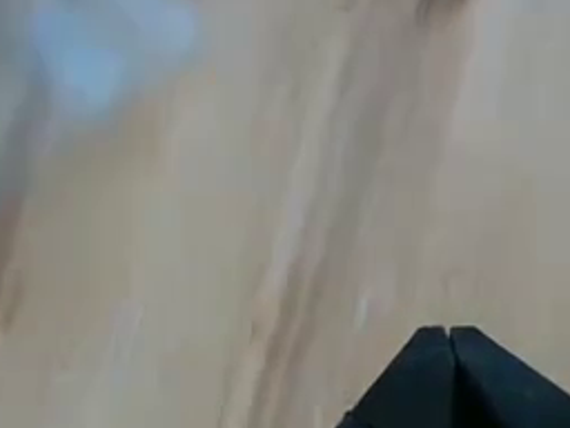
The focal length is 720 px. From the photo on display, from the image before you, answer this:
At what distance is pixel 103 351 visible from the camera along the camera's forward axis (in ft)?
0.766

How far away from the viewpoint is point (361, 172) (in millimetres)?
218

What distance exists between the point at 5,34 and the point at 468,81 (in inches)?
6.28

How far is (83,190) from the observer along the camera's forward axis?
0.244 metres

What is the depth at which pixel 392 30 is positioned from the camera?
0.222 m

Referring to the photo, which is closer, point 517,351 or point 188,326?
point 517,351

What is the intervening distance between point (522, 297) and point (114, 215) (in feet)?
0.426

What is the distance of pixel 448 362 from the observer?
0.089 metres

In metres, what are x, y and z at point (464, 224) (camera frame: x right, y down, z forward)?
(0.053, 0.003, 0.207)

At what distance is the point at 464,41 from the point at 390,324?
88 millimetres

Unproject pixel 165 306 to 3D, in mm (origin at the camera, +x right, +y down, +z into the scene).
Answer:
(-36, 29, 230)

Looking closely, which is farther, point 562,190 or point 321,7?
point 321,7

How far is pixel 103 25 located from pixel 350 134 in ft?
0.307

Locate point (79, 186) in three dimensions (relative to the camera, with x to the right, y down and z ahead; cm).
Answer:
(-6.6, -0.9, 24.4)

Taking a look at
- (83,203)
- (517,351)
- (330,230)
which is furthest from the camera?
(83,203)

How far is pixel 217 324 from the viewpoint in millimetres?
224

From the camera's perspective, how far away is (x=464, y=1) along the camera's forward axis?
0.217m

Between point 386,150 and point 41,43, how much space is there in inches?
4.95

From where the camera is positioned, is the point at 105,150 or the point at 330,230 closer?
the point at 330,230

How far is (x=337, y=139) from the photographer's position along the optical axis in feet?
0.729

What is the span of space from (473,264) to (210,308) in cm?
8.1

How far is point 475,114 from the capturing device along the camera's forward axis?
0.211 metres

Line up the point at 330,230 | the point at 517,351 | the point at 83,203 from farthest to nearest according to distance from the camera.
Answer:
the point at 83,203 → the point at 330,230 → the point at 517,351
